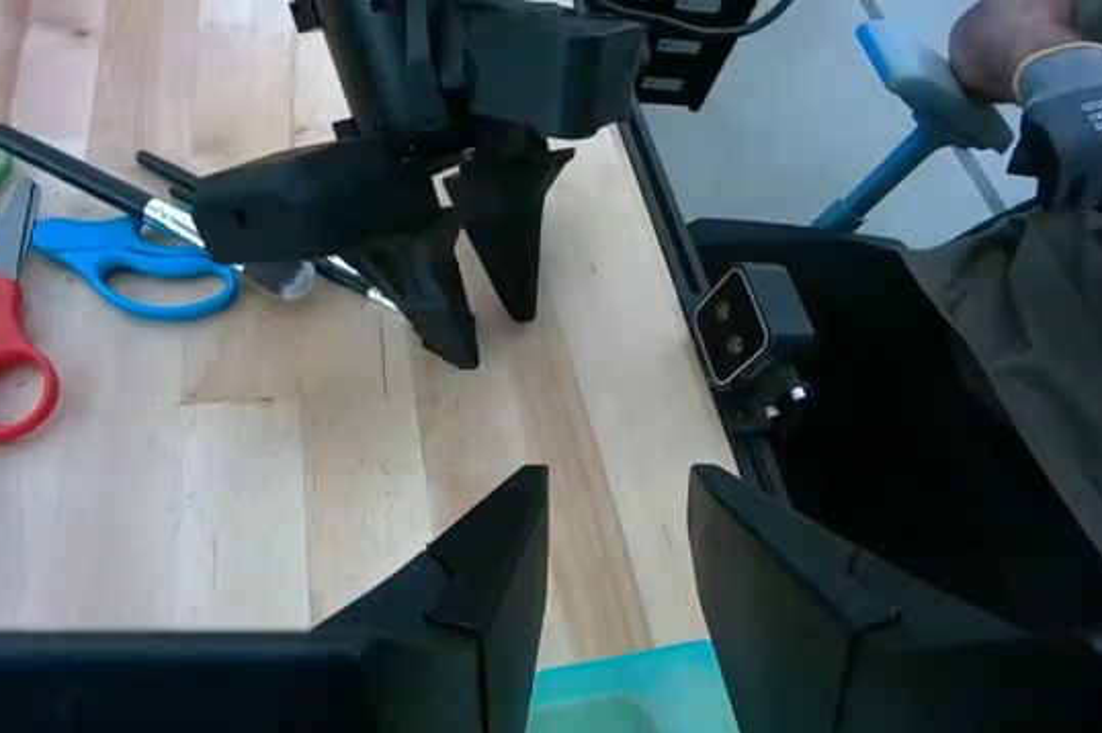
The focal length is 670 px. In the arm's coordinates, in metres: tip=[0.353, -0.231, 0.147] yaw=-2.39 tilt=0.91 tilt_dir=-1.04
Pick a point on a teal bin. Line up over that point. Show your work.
Teal bin: pixel (642, 695)
Where the gripper would land: (477, 640)
Error right in the picture ~ 0.061 m
Error up in the picture ~ -0.018 m
Picture right, in the arm's axes = (cos(yaw), sin(yaw)) = (cos(-2.39), sin(-2.39)) = (-0.731, -0.683)
Picture up, in the arm's axes = (-sin(yaw), cos(yaw)) = (0.683, -0.731)
Move = error right * picture right + error up * picture up = 0.061 * (-0.731, -0.683) + (-0.018) * (0.683, -0.731) = (-0.057, -0.029) m
Target = tip + move = (0.353, -0.231) + (-0.057, -0.029) = (0.296, -0.260) m
Distance to move = sqrt((-0.057)**2 + (-0.029)**2) = 0.064 m
Lined up before the move (within 0.02 m)? 0.064 >= 0.02, so no
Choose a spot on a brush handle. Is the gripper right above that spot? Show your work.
Brush handle: pixel (80, 175)
Where the gripper would land: (477, 640)
Error right in the picture ~ -0.178 m
Error up in the picture ~ 0.169 m
Picture right, in the arm's axes = (cos(yaw), sin(yaw)) = (cos(-2.39), sin(-2.39)) = (-0.731, -0.683)
Picture up, in the arm's axes = (-sin(yaw), cos(yaw)) = (0.683, -0.731)
Move = error right * picture right + error up * picture up = -0.178 * (-0.731, -0.683) + 0.169 * (0.683, -0.731) = (0.246, -0.002) m
Target = tip + move = (0.353, -0.231) + (0.246, -0.002) = (0.599, -0.233) m
Distance to move = sqrt(0.246**2 + (-0.002)**2) = 0.246 m
Lined up (within 0.02 m)? 0.246 >= 0.02, so no
